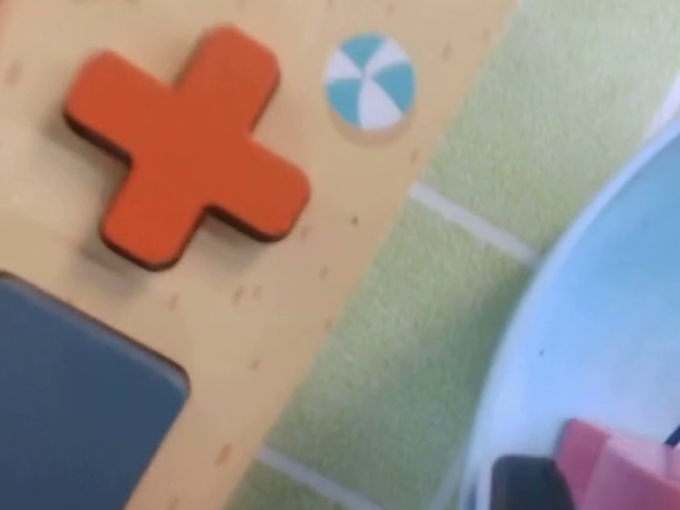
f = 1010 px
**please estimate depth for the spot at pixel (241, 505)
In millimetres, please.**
roughly 170 millimetres

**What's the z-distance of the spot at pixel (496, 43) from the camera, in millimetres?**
roughly 166 millimetres

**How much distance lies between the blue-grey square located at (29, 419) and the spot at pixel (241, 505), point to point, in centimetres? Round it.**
roughly 4 centimetres

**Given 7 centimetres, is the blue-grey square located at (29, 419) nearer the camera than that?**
no

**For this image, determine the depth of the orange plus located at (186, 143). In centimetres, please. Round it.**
roughly 16 centimetres

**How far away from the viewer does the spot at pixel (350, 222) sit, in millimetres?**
roughly 166 millimetres

